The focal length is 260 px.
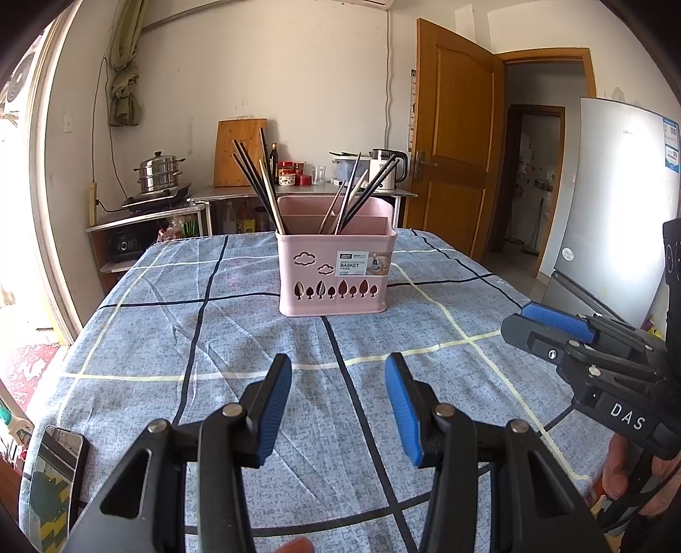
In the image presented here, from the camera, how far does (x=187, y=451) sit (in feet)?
0.199

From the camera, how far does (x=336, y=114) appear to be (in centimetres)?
142.9

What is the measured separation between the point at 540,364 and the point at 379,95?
1.858 m

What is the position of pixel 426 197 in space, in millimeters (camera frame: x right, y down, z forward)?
(564, -599, 1504)

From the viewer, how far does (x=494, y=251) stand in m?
2.964

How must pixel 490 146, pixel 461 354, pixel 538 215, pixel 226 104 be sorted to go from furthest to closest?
1. pixel 538 215
2. pixel 490 146
3. pixel 226 104
4. pixel 461 354

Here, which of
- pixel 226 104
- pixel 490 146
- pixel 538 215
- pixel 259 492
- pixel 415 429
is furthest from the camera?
pixel 538 215

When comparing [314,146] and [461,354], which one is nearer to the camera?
[461,354]

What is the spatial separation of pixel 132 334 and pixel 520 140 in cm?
393.0

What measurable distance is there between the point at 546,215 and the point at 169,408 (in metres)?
4.440

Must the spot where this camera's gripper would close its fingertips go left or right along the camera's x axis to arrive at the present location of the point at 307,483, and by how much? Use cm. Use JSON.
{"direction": "left", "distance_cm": 2.1}

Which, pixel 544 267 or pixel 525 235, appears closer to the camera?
pixel 544 267

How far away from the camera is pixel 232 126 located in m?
1.276

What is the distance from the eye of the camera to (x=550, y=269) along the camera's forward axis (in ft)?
7.166

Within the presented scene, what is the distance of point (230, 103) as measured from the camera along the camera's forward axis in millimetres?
1220

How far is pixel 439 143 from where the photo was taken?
1337mm

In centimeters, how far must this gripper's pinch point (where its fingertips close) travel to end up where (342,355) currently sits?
15.2

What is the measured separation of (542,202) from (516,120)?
142.1 centimetres

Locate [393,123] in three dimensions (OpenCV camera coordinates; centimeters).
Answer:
(39.7, -118.9, 154.3)

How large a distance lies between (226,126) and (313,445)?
170.4 centimetres

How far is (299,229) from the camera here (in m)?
0.332

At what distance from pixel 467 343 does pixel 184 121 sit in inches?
71.97

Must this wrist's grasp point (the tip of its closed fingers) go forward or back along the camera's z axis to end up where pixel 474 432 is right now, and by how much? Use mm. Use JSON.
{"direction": "back", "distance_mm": 67}

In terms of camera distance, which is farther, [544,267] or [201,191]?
[544,267]

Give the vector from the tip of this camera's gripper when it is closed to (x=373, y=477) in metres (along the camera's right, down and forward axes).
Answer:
(0.028, 0.104, 0.029)

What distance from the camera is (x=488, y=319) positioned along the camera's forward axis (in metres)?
0.341

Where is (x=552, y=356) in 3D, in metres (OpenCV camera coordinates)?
(0.115, 0.034, 0.101)
